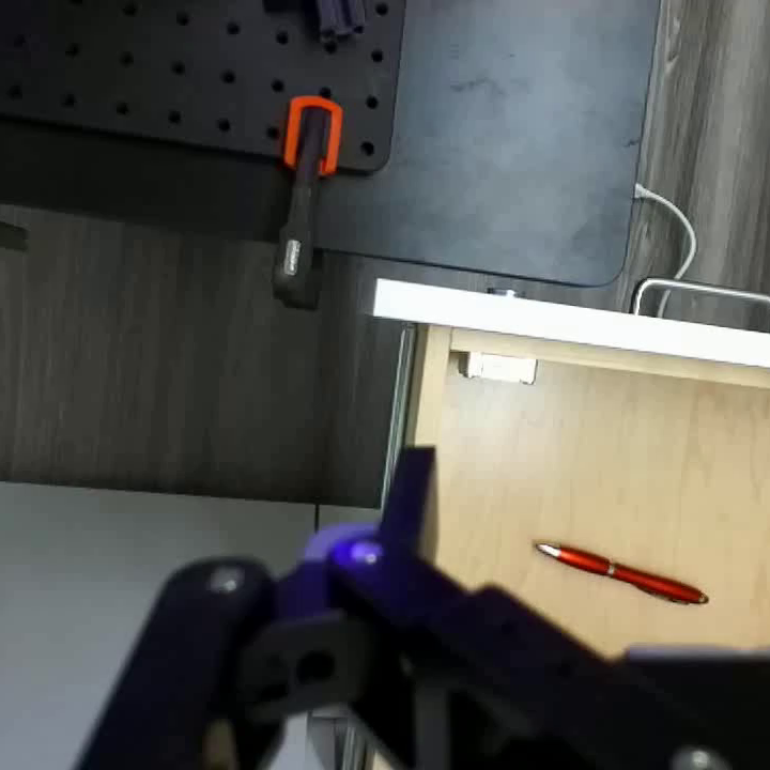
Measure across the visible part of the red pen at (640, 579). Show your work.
True span ≈ 12.9 cm
Opposite edges: (535, 545), (707, 602)
Span in pixels = √((707 - 535)² + (602 - 545)²) = 181 px
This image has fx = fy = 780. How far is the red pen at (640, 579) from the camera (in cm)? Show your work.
Distance = focal length · true span / span in pixels = 780 · 12.9 / 181 = 55.6 cm
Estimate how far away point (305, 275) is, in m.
0.409
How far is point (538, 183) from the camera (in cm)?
47.0
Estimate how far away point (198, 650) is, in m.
0.094
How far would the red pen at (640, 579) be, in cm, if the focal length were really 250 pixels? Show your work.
Distance = focal length · true span / span in pixels = 250 · 12.9 / 181 = 17.8 cm
